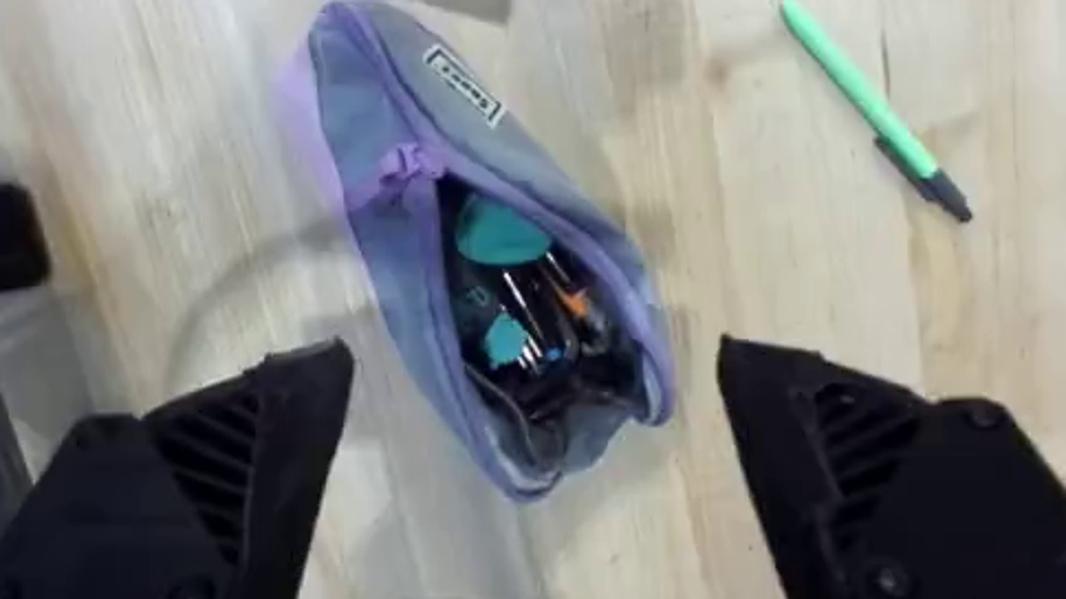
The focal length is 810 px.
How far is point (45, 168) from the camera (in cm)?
36.2
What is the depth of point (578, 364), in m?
0.373
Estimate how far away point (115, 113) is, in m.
0.361
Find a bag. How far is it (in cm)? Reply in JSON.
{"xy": [479, 227], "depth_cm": 34.2}
